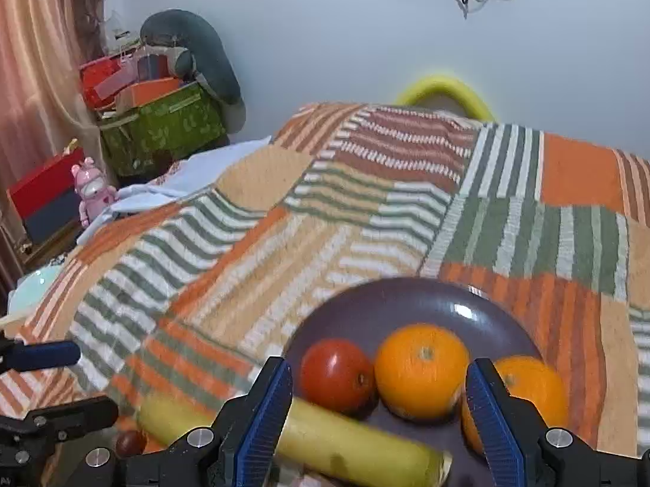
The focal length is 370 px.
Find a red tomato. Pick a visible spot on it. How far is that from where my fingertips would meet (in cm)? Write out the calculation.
Where the fingertips would meet: pixel (379, 378), depth ≈ 12.9 cm
Red tomato: pixel (335, 375), depth ≈ 21.8 cm
Forward = object depth − fingertip depth = 21.8 − 12.9 = 8.9 cm
Right of the fingertips ≈ -2.6 cm
Down from the fingertips ≈ 2.3 cm
Total distance = √(forward² + right² + down²) = √(8.9² + (-2.6)² + 2.3²) = 9.6 cm
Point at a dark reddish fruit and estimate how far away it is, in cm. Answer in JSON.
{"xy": [131, 442], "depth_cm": 20.7}
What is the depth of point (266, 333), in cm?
29.0
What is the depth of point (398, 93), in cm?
123.0
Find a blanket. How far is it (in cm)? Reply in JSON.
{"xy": [177, 300], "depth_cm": 31.1}
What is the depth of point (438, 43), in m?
1.056
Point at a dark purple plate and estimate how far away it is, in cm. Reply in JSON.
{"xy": [365, 313], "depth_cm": 29.4}
